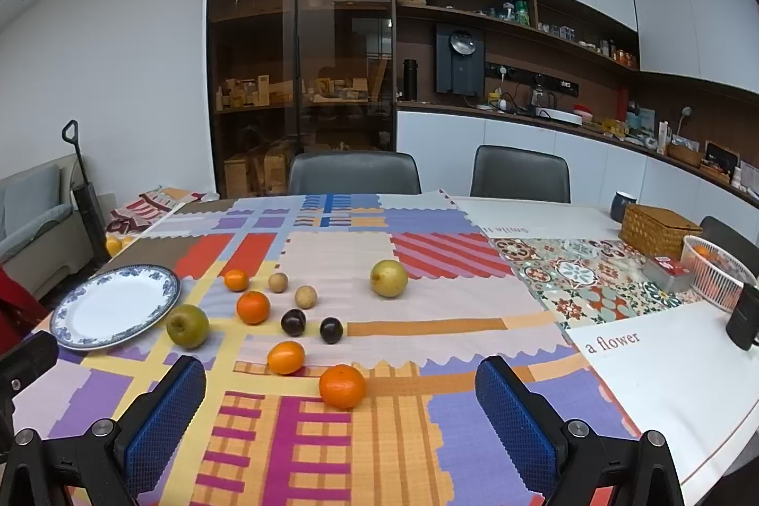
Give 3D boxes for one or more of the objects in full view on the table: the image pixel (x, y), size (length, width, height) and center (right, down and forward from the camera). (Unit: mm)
- orange tangerine: [342, 386]; [36, 27, 32]; [-29, 118, 260] mm

